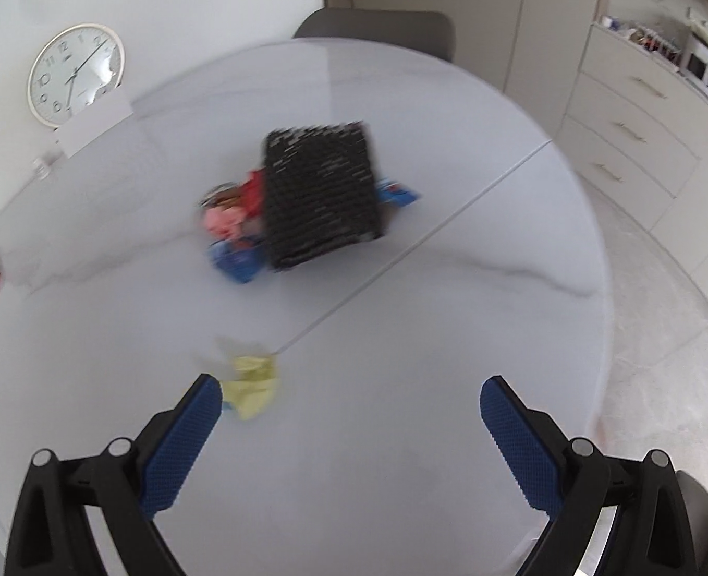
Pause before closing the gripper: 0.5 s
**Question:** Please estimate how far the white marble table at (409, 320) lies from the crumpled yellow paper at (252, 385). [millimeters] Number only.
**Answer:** 130

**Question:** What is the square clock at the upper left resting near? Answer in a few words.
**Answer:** The clock is round, not square.

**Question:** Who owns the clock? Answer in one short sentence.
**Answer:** The photo can't tell us who owns it.

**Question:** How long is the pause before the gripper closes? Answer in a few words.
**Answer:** 0.5 s

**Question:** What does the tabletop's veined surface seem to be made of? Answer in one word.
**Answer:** Marble

